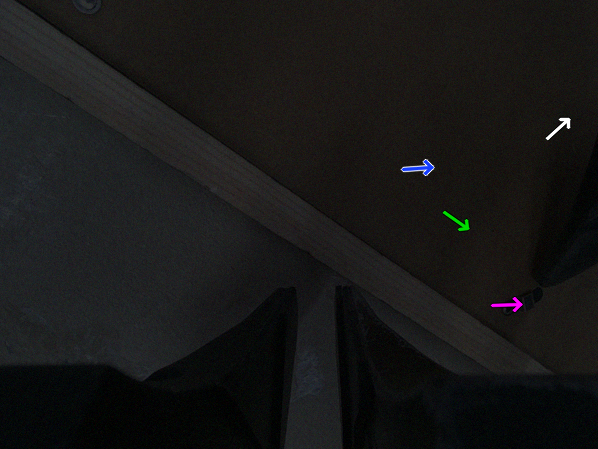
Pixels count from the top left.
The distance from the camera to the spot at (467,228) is 16.0 centimeters.
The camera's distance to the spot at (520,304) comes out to 17.1 centimeters.
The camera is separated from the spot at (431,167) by 15.3 centimeters.
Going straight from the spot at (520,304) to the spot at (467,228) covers 4.7 centimeters.
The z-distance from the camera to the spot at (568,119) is 16.1 centimeters.
